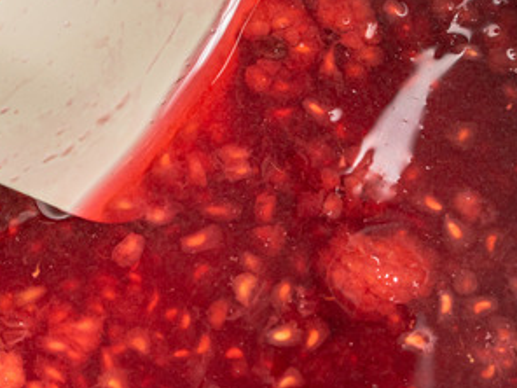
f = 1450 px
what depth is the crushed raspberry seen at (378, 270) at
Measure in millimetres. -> In camera coordinates, the crushed raspberry seen at (378, 270) has a depth of 234 millimetres.
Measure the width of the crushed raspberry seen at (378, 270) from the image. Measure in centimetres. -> The physical width of the crushed raspberry seen at (378, 270) comes out to 1.7 centimetres.
